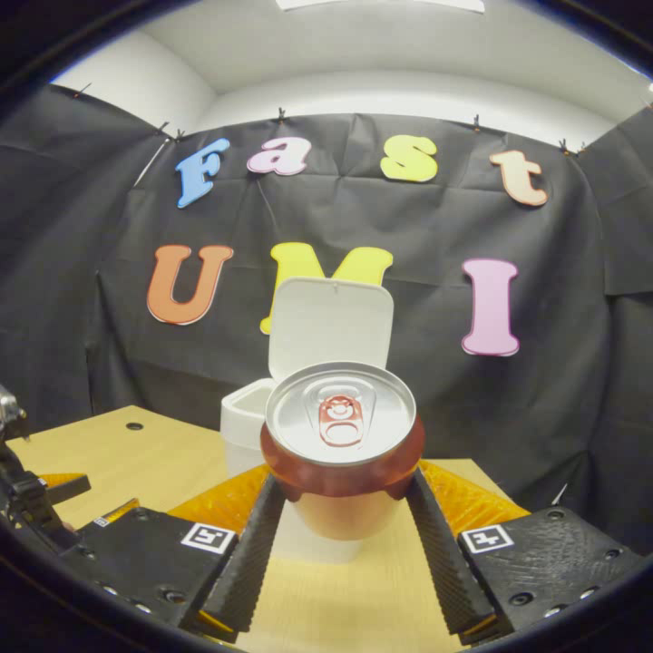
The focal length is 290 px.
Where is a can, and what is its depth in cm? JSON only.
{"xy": [342, 433], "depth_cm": 9.5}
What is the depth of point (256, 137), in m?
0.833
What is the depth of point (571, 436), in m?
0.664
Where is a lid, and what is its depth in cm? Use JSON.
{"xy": [330, 311], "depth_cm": 45.0}
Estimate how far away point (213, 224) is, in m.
0.826
